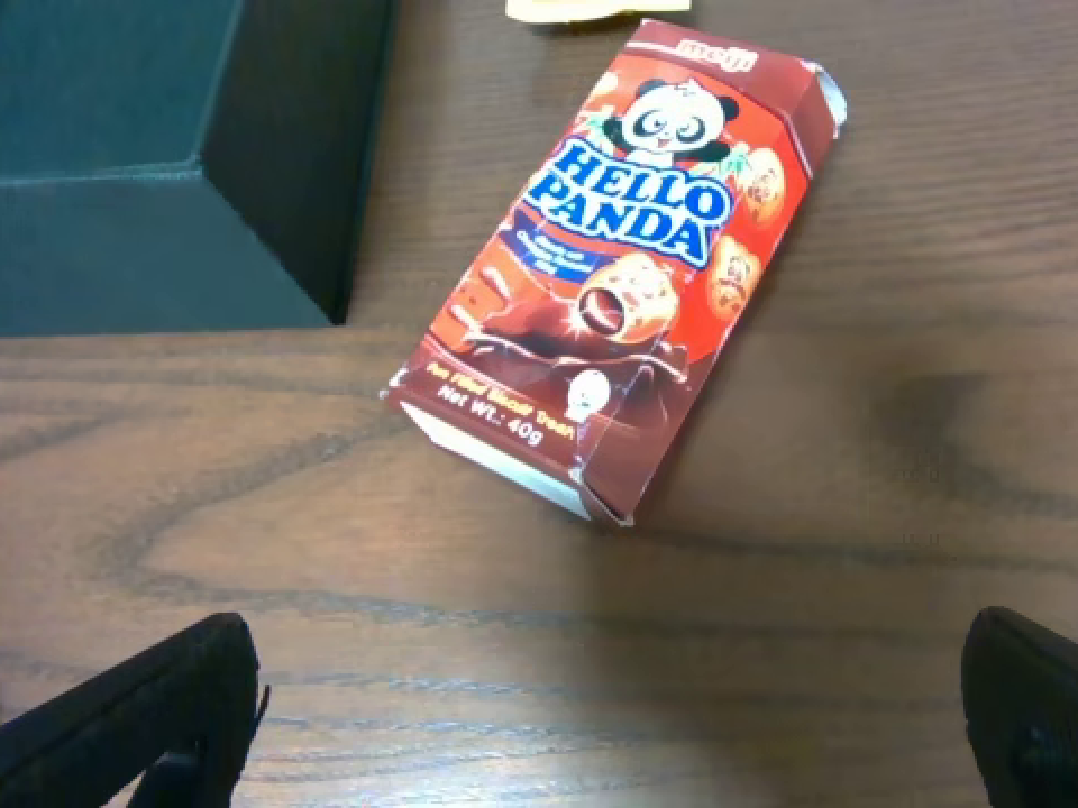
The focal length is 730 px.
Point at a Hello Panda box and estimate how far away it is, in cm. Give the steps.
Location: (616, 259)
Opposite edges: (520, 198), (742, 316)
Span in pixels = √((742 - 520)² + (316 - 198)²) = 251 px
Real span ≈ 6.9 cm
Distance = focal length · real span / span in pixels = 730 · 6.9 / 251 = 20.1 cm
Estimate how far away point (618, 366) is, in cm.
17.7
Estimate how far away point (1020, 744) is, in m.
0.081
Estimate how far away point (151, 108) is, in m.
0.279
